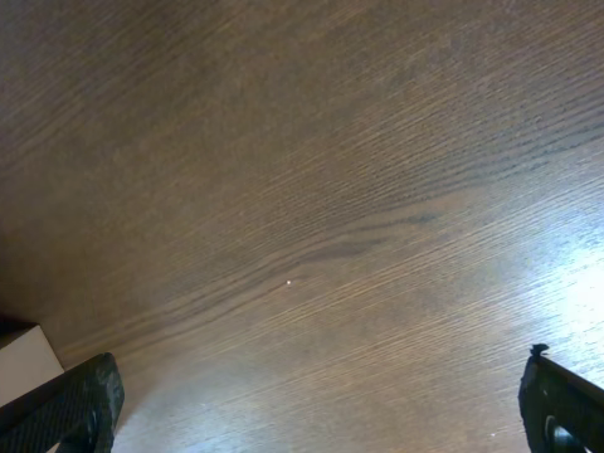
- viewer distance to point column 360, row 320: 0.30 m.
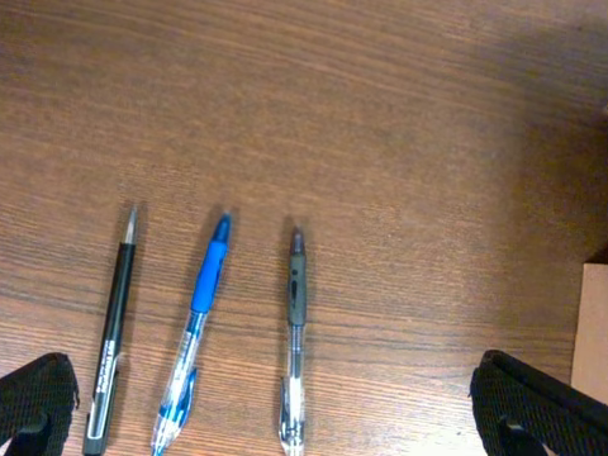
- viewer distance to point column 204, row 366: 0.23 m.
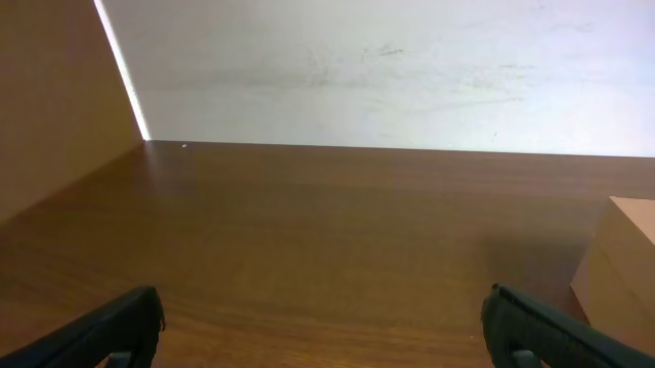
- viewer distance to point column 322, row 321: 0.29 m.
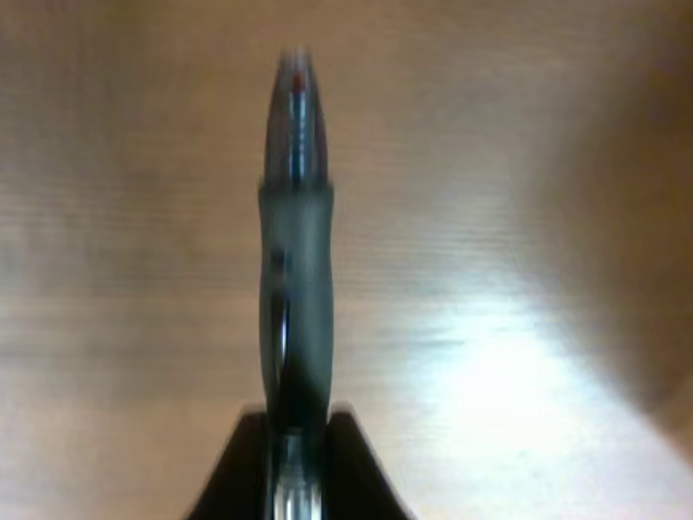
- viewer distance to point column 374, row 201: 0.14 m.
